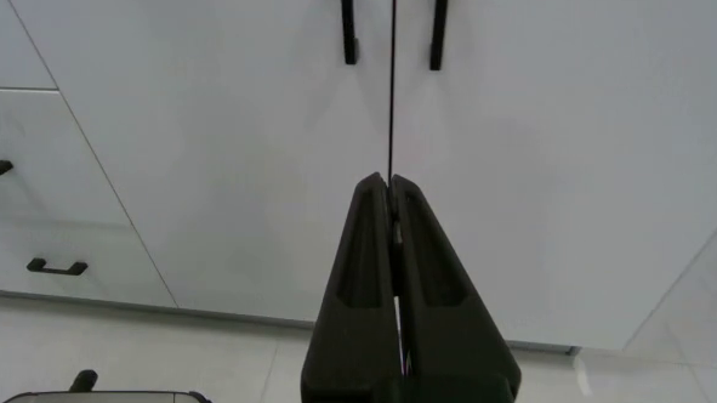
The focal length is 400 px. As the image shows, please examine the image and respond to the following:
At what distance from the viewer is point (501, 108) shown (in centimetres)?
39.0

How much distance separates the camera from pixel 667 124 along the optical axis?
37.9cm

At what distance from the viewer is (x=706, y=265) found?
1.604ft

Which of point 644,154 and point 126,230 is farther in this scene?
point 126,230

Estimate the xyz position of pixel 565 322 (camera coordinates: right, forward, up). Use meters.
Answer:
(0.318, 0.603, -0.185)

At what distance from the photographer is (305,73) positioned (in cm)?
39.4

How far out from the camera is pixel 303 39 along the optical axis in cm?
37.2

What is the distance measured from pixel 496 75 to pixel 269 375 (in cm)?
64.0

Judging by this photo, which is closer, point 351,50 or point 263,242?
point 351,50

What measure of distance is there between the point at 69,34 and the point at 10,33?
70 mm

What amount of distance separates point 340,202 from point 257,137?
0.417 feet

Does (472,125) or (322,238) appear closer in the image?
(472,125)

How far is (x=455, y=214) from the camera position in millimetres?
488

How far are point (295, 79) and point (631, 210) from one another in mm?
403

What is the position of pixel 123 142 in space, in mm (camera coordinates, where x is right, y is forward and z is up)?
(-287, 482, 72)

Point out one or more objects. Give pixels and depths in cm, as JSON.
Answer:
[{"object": "door handles", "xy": [350, 23], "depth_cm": 33.1}]

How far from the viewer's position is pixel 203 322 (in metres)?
0.810

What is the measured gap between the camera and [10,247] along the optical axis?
26.51 inches
